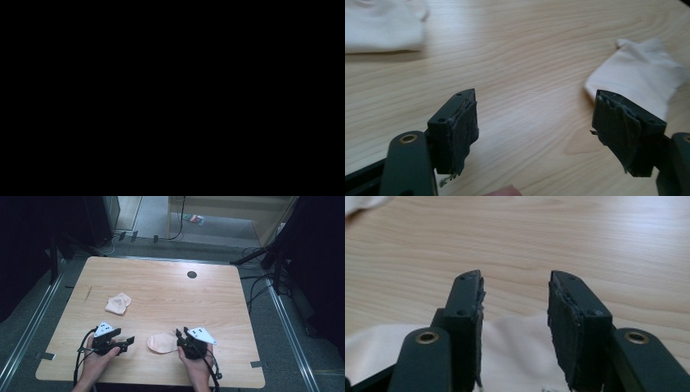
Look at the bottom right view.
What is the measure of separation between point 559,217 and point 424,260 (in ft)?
0.43

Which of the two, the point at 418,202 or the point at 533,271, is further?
the point at 418,202

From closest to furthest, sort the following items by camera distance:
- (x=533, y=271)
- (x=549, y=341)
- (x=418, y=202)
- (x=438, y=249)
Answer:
(x=549, y=341), (x=533, y=271), (x=438, y=249), (x=418, y=202)

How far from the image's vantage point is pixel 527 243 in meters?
0.24

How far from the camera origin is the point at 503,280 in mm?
217

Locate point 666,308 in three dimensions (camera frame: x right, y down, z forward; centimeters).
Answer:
(9.7, 0.9, 19.1)

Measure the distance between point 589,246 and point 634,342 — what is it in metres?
0.17

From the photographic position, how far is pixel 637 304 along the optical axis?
0.20 m

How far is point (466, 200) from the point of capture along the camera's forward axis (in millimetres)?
292

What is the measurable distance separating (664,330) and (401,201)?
287mm

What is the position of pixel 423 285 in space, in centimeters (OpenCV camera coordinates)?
(-7.7, -0.7, 22.1)

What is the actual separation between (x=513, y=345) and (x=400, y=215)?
201mm

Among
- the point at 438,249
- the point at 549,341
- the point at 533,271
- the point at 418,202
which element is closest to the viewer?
the point at 549,341

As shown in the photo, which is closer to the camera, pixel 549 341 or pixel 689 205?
pixel 549 341

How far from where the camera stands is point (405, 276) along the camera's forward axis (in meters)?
0.23

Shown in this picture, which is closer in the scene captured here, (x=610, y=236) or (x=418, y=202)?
(x=610, y=236)

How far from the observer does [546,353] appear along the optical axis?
178mm

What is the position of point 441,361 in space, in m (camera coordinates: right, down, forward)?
(-0.017, 0.015, 0.062)

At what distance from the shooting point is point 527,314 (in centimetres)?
19.7

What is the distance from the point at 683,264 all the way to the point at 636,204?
0.258 ft

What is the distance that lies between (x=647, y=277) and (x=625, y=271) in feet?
0.05

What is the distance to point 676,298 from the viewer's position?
196 millimetres

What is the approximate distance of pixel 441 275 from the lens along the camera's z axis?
226 millimetres
